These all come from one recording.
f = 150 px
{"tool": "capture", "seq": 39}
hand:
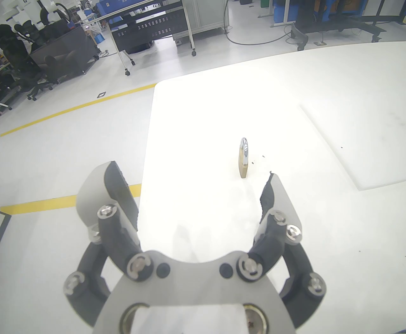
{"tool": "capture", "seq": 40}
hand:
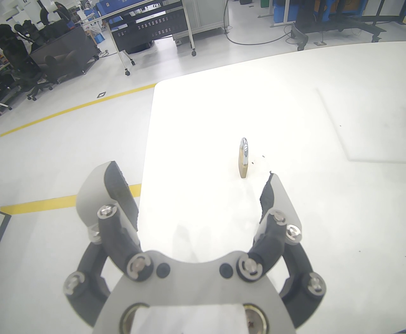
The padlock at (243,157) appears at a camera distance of 21 centimeters.
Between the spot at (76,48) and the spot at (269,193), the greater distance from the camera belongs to the spot at (76,48).
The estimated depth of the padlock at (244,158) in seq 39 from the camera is 21 centimeters.
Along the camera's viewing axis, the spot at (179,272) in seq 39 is 6 centimeters out.
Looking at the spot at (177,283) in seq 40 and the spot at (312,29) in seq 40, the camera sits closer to the spot at (177,283) in seq 40.
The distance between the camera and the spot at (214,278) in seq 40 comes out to 6 centimeters.
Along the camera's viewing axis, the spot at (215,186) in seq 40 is 25 centimeters out.
